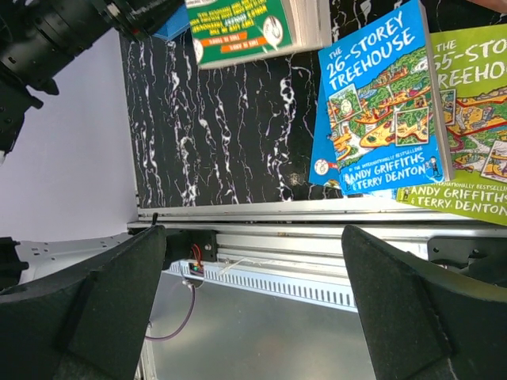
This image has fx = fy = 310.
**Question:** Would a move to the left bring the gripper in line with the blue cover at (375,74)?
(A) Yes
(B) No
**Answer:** (B)

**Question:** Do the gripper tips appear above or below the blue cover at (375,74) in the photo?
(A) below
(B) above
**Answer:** (A)

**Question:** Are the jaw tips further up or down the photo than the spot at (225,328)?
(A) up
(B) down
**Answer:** (A)

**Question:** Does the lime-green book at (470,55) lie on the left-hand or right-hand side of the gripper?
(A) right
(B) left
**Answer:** (A)

